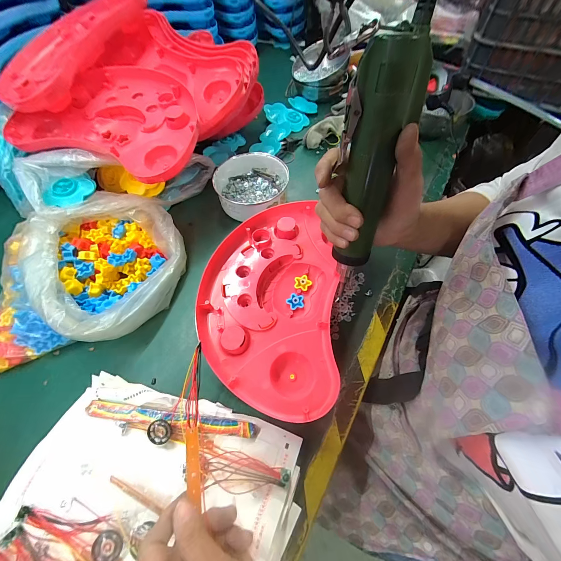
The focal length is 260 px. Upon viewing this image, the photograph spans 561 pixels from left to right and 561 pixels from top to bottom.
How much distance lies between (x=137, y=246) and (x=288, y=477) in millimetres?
406

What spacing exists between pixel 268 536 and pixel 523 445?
0.242 metres

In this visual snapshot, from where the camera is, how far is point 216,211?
52.3 centimetres

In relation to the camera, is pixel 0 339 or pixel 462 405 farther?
pixel 0 339

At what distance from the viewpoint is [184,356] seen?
0.379 meters

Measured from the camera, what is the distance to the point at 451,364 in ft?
0.700

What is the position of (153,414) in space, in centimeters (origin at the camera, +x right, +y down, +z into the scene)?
(-15.7, 16.6, 31.5)

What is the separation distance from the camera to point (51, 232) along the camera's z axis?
0.393 metres

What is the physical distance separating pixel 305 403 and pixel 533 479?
19.4 centimetres

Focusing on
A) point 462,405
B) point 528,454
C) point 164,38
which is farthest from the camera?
point 164,38

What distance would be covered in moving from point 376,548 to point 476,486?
0.670ft

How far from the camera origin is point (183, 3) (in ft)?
1.618

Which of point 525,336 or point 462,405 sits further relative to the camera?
point 462,405

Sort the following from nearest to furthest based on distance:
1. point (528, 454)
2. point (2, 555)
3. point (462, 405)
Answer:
point (528, 454)
point (462, 405)
point (2, 555)

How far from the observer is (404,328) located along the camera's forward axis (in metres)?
0.358

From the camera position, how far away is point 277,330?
35.1cm

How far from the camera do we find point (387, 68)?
178 mm

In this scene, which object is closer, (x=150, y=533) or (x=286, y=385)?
(x=150, y=533)

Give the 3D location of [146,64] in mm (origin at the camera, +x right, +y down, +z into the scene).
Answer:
(-234, -376, 444)

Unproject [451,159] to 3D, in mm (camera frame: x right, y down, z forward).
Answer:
(359, -254, 536)

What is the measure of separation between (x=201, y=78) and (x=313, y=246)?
36.9 centimetres

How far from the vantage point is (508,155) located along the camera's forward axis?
808 millimetres

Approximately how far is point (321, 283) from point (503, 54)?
58.5 centimetres
